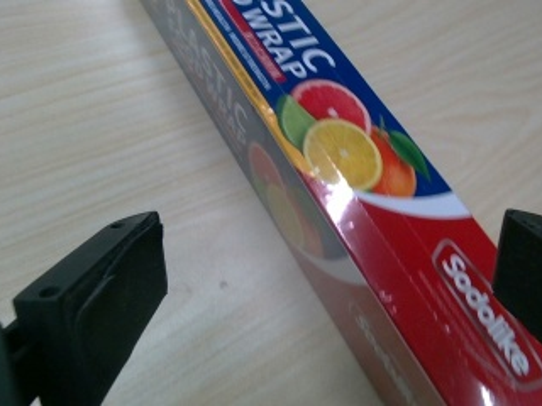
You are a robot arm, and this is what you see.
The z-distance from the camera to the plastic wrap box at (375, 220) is 0.12 meters.
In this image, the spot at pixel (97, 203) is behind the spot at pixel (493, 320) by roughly 0.06 meters.
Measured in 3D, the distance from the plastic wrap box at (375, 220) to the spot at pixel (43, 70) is 0.19 meters.
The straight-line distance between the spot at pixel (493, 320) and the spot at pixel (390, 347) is 0.03 meters.
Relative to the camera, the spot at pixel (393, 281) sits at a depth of 0.11 meters.
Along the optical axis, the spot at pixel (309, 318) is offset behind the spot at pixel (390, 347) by 0.04 meters.
